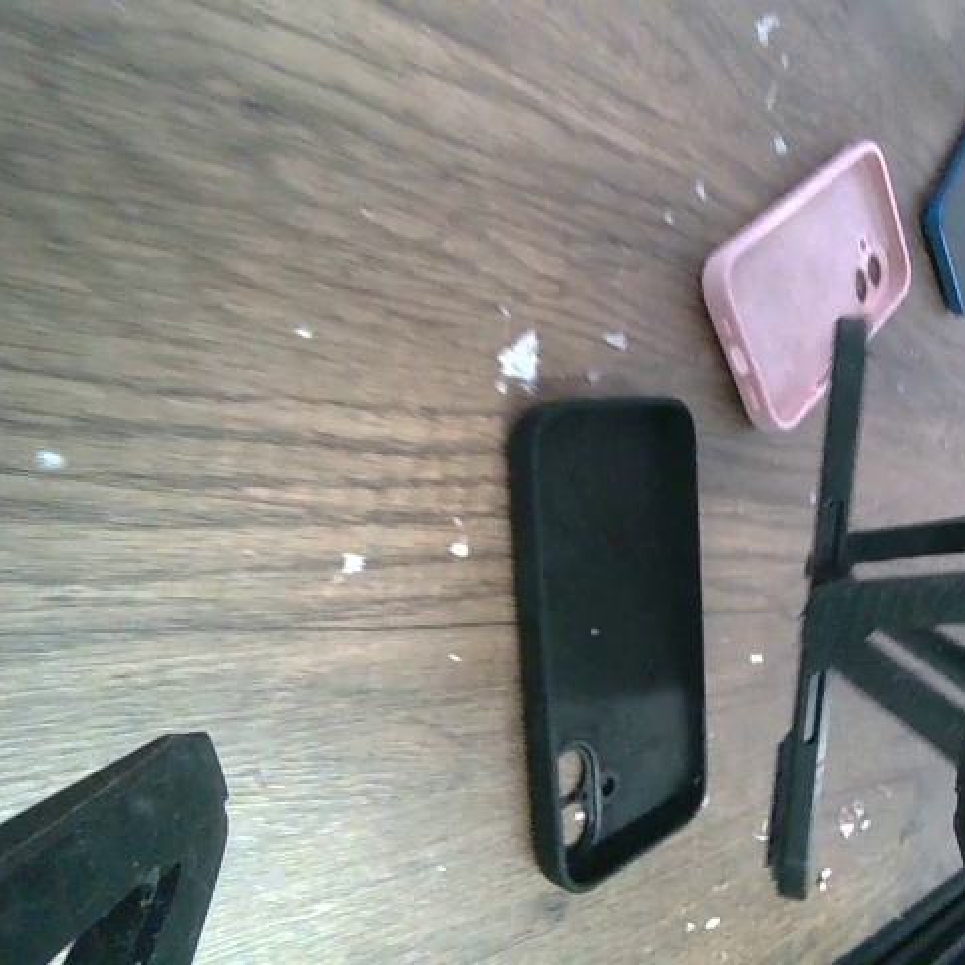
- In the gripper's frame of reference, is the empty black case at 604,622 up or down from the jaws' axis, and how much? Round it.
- It's 7cm down.
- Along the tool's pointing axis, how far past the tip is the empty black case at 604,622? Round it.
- Looks like 14cm.
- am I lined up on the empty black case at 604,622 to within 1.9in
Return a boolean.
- False
